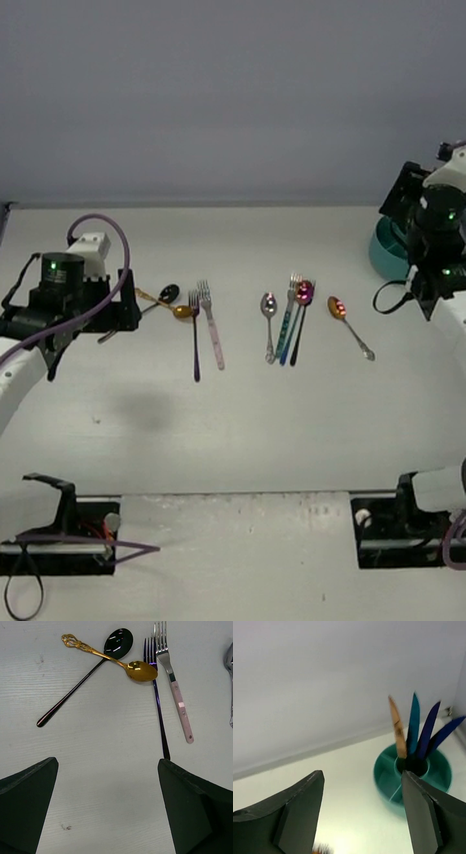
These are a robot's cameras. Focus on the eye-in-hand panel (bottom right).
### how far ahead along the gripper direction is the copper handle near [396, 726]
17.0 cm

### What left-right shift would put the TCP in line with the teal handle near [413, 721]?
8.7 cm right

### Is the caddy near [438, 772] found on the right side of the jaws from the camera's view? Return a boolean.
true

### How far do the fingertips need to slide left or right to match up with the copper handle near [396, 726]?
5.7 cm right

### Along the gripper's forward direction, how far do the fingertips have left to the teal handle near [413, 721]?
18.0 cm

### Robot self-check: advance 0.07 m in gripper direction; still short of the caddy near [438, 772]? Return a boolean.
true

